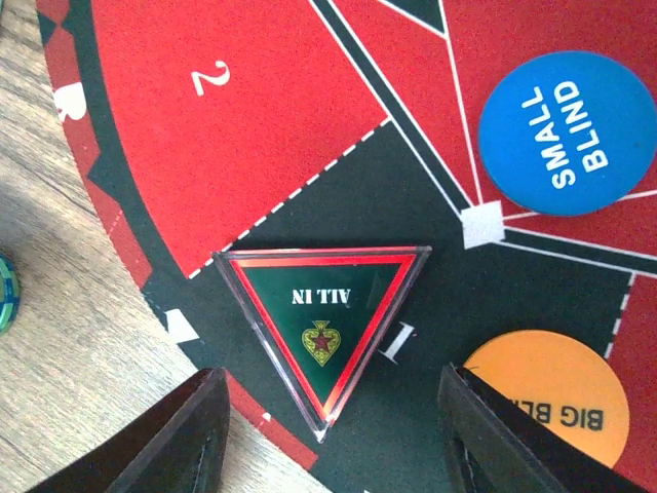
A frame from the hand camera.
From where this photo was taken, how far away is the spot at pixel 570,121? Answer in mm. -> Close to 117 millimeters.
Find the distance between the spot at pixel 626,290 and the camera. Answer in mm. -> Approximately 117 millimeters.
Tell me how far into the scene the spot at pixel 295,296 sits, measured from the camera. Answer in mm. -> 132 millimeters, roughly.
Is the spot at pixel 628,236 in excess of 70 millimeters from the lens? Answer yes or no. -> Yes.
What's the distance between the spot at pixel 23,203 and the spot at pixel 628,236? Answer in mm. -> 214 millimeters or so.
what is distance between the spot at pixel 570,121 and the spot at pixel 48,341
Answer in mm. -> Around 198 millimeters, point to point.
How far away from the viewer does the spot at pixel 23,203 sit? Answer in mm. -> About 157 millimeters.
